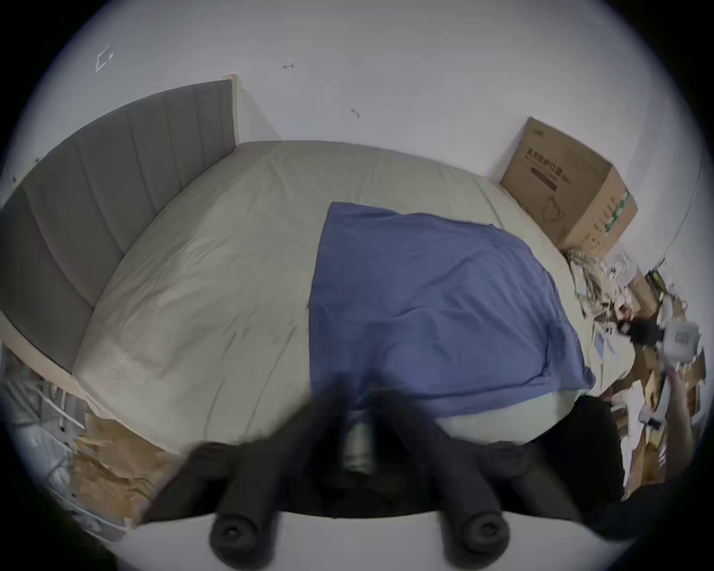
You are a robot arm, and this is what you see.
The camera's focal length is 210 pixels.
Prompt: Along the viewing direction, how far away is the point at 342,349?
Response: Approximately 27.1 cm

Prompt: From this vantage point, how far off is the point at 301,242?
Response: Approximately 39.7 cm

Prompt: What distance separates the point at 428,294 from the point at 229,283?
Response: Approximately 34.2 cm

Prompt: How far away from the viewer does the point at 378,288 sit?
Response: Approximately 34.2 cm

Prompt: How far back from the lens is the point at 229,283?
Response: Approximately 31.6 cm

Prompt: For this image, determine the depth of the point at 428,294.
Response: Approximately 35.0 cm

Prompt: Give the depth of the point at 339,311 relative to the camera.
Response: Approximately 30.7 cm

